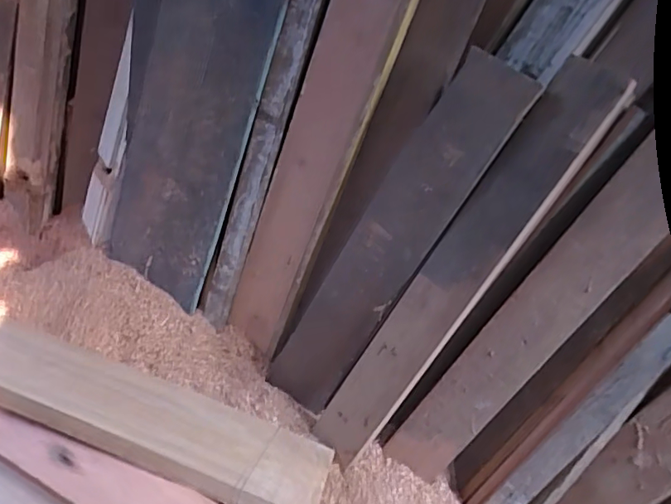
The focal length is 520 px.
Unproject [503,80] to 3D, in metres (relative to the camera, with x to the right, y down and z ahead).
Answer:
(0.248, -0.253, 0.766)

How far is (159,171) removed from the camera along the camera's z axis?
1096mm

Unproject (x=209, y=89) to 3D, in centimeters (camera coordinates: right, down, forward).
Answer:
(-23.6, -30.2, 96.6)

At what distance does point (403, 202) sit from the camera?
0.883 meters

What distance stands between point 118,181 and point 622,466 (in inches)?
45.91

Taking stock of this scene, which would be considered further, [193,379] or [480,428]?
[193,379]

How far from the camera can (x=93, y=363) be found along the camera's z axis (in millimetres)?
1045

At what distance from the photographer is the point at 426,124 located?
82.4cm

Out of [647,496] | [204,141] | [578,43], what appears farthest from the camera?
[204,141]

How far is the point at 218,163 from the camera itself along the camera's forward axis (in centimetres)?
101.1

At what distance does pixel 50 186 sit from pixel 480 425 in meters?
1.153

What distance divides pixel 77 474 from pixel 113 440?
0.243ft

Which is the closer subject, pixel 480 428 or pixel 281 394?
pixel 480 428

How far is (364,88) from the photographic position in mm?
896

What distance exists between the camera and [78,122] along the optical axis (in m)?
1.313

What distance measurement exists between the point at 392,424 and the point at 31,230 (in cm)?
104.7

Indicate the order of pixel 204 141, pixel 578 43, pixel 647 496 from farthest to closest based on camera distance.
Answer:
pixel 204 141 > pixel 647 496 > pixel 578 43

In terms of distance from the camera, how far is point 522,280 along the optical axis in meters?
0.852

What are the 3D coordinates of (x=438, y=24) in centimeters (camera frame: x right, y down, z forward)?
(16.7, -36.9, 83.9)

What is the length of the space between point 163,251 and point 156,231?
1.85 inches

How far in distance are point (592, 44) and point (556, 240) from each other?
0.295 m

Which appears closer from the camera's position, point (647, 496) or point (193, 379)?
point (647, 496)

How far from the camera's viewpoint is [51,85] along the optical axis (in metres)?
1.220
